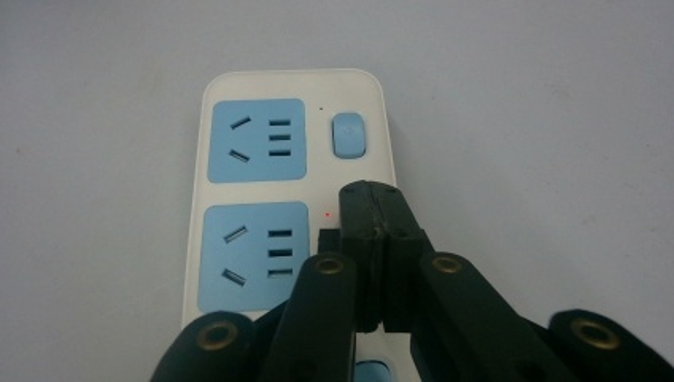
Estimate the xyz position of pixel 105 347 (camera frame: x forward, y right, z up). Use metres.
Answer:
(0.123, -0.083, -0.056)

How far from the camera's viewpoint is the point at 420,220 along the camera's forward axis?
0.14 metres

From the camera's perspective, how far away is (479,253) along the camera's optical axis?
139mm

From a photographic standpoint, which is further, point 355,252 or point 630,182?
point 630,182

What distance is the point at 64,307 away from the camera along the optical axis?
0.13 metres

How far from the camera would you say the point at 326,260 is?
72mm

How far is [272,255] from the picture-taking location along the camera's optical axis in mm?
109

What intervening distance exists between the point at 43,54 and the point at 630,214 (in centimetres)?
28.5

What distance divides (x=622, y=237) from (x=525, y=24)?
0.396ft

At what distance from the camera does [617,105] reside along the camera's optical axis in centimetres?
16.9

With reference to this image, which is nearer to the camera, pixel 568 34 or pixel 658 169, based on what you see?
pixel 658 169

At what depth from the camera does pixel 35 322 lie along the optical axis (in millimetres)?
126

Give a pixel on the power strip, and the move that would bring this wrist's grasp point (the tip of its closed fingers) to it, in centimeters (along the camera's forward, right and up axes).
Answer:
[239, 239], offset (-0.3, -3.9, -0.9)

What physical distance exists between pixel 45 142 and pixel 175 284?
9.2 cm

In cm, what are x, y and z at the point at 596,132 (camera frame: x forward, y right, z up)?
(16.3, 12.4, 2.7)

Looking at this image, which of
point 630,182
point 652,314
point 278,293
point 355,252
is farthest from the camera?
point 630,182

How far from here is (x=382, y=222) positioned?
0.08 m

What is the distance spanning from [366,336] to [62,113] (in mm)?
168
